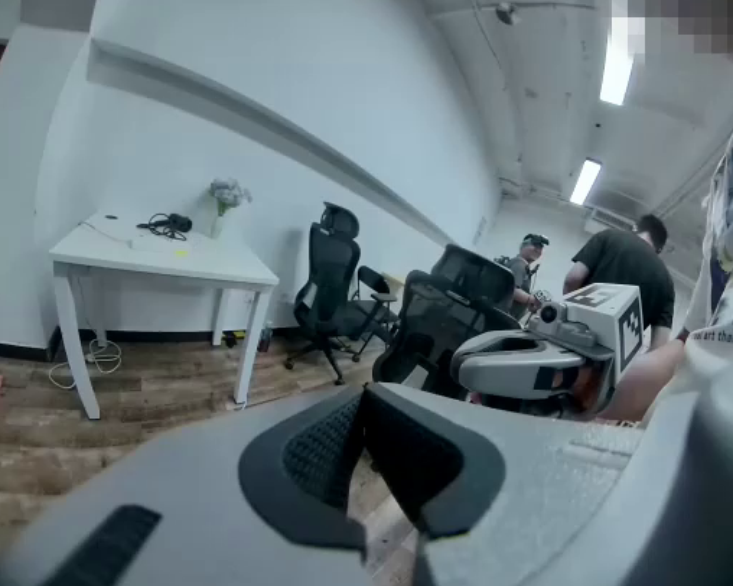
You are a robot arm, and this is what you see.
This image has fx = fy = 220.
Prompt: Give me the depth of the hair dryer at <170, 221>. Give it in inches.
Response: About 33.0 in.

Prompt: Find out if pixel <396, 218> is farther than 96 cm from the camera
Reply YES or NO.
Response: YES

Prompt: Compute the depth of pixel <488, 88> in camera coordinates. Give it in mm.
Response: Maybe 1758 mm.

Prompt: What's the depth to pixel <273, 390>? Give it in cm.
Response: Roughly 135.5 cm from the viewpoint.

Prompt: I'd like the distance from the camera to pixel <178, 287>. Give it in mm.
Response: It's about 1092 mm away.

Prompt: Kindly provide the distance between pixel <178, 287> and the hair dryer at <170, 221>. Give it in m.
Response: Roughly 0.447 m in a straight line.

